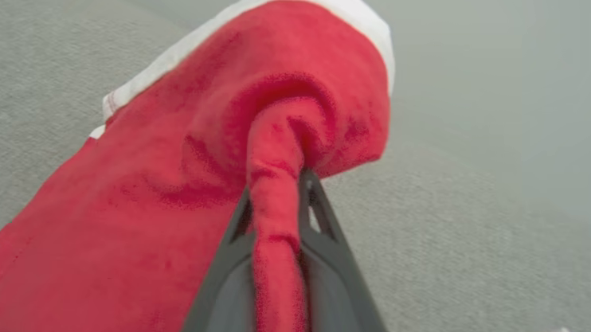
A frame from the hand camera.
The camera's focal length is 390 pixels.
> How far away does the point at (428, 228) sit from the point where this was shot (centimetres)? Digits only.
27.6
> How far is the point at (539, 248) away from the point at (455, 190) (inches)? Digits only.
2.8
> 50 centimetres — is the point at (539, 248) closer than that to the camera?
Yes.
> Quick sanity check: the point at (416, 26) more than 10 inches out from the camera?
Yes.
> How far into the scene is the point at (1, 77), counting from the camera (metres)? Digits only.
0.243
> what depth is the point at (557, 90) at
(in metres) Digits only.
0.564
